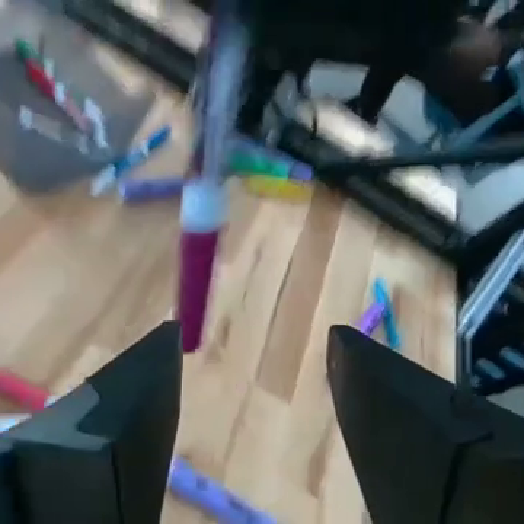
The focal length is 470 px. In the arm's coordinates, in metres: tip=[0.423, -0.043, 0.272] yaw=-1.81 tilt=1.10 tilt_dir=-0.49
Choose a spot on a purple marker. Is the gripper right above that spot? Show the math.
Purple marker: at (194, 486)
Going straight down, the gripper lands: below the image
Gap right in the image ~ 0.087 m
Gap up in the image ~ 0.038 m
Image right, in the arm's axes = (cos(yaw), sin(yaw)) = (cos(-1.81), sin(-1.81)) = (-0.237, -0.972)
Image up, in the arm's axes = (-sin(yaw), cos(yaw)) = (0.972, -0.237)
Move = gap right * image right + gap up * image up = 0.087 * (-0.237, -0.972) + 0.038 * (0.972, -0.237) = (0.016, -0.094) m
New position = tip + move = (0.423, -0.043) + (0.016, -0.094) = (0.439, -0.137) m
Distance to move = sqrt(0.016**2 + (-0.094)**2) = 0.095 m
Lined up (within 0.02 m)? 0.095 >= 0.02, so no
